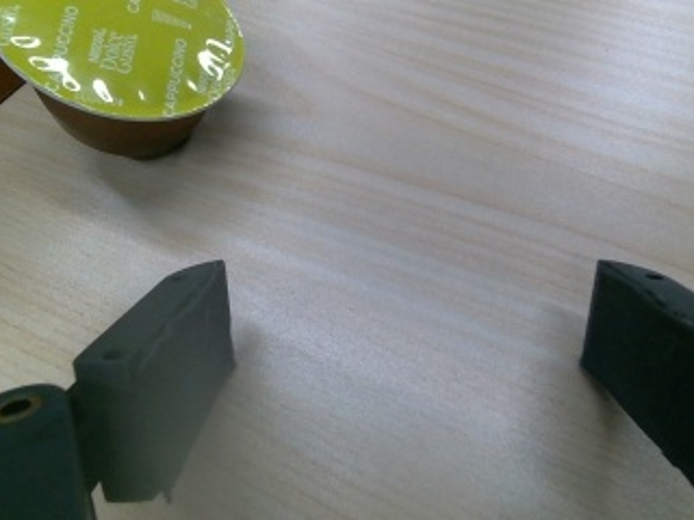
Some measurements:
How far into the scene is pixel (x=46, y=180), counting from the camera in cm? 13.3 centimeters
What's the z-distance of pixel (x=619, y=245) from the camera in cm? 11.6 centimeters
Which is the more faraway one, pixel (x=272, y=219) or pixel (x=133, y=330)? pixel (x=272, y=219)
